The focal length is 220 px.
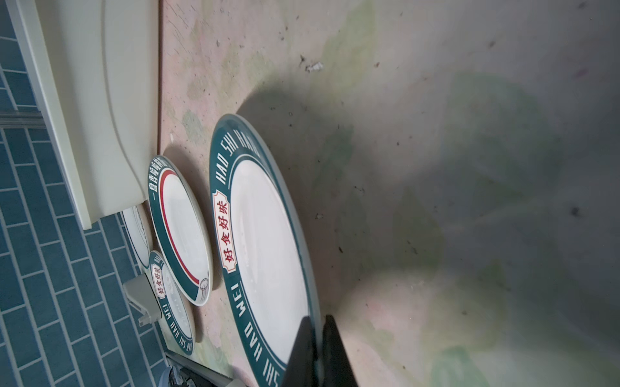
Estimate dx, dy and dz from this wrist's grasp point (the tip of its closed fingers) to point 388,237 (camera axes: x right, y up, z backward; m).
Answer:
(0.038, 0.034, -0.015)

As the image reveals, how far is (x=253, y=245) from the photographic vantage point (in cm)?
17.2

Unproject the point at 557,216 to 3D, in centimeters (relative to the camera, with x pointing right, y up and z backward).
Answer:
(7.8, -0.4, -7.0)

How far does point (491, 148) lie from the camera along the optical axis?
77mm

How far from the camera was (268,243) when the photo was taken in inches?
6.10

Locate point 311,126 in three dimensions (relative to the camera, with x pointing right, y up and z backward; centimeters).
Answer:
(-0.2, 4.1, -12.5)

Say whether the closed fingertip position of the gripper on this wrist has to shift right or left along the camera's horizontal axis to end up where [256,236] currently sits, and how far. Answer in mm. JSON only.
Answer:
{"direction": "left", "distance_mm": 43}

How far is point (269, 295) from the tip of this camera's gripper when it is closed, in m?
0.080

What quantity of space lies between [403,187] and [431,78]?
0.042 metres

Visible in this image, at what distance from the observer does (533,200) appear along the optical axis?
0.241ft

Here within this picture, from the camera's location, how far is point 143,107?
0.242m

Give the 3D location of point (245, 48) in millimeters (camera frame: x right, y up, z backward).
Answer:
(-46, 97, -146)

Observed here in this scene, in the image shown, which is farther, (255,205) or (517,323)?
(255,205)

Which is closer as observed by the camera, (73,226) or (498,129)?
(498,129)

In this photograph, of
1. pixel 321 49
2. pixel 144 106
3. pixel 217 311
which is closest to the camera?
pixel 321 49

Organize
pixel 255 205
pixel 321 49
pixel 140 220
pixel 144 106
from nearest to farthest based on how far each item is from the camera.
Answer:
pixel 321 49
pixel 255 205
pixel 144 106
pixel 140 220

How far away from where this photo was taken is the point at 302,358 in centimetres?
7.0

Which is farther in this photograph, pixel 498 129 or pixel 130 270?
pixel 130 270

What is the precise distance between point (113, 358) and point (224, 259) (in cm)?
69.7

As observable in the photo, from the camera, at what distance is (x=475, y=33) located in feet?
0.241

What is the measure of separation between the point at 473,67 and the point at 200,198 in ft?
0.831

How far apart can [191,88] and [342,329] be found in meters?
0.232

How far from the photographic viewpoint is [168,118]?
0.835 feet

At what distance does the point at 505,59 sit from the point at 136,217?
616 mm

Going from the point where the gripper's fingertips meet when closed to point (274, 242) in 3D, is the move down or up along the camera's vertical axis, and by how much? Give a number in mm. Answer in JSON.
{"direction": "up", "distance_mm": 25}

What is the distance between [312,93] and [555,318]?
134mm

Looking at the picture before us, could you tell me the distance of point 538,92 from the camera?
6.7cm
